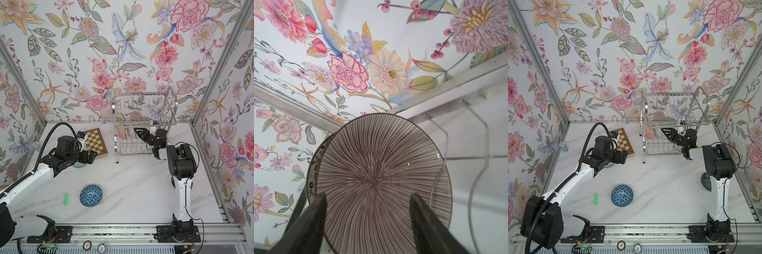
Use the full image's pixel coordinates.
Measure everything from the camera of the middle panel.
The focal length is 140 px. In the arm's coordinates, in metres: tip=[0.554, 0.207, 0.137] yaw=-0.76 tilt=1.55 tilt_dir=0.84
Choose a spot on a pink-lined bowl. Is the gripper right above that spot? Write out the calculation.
Pink-lined bowl: at (377, 180)
Spot straight below the gripper: (479, 247)
Offset right in the picture ≈ -0.027 m
Offset up in the picture ≈ 0.049 m
Picture right, in the arm's axes = (cos(yaw), sin(yaw)) = (cos(-0.76), sin(-0.76)) = (0.725, -0.689)
Picture up, in the arm's axes = (-sin(yaw), cos(yaw)) = (0.689, 0.725)
Move = offset right × picture right + offset up × picture up = -0.027 × (0.725, -0.689) + 0.049 × (0.689, 0.725) = (0.014, 0.054) m
Goal = tip + move = (0.554, 0.207) + (0.014, 0.054) = (0.568, 0.261) m
Distance to move = √(0.014² + 0.054²) = 0.056 m
Lined up (within 0.02 m)? 0.056 ≥ 0.02, so no
